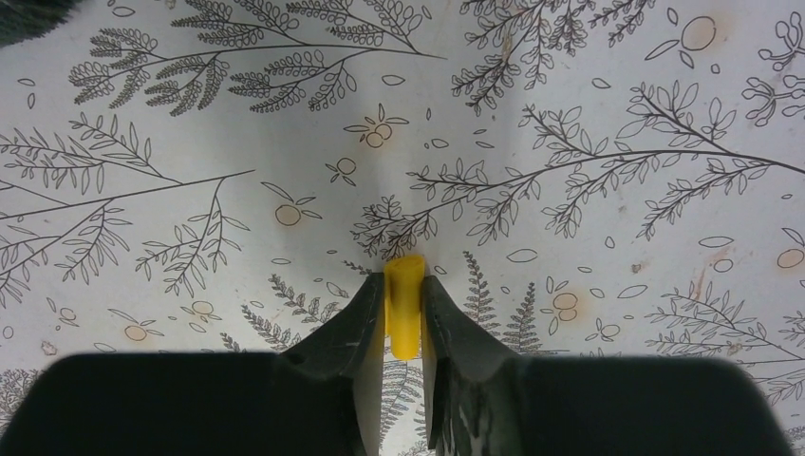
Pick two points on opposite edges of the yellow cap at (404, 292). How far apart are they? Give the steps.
Actual size ≈ 3.9 cm
Opposite edges: (404, 256), (404, 359)
Size in the image = 359 - 256 = 103 px
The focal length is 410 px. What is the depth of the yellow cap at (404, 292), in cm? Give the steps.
Depth = focal length × actual size / size in the image = 410 × 3.9 / 103 = 15.5 cm
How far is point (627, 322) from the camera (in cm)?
15.8
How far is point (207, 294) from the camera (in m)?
0.157
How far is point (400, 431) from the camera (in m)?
0.189
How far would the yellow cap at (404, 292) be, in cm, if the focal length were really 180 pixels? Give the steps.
Depth = focal length × actual size / size in the image = 180 × 3.9 / 103 = 6.8 cm
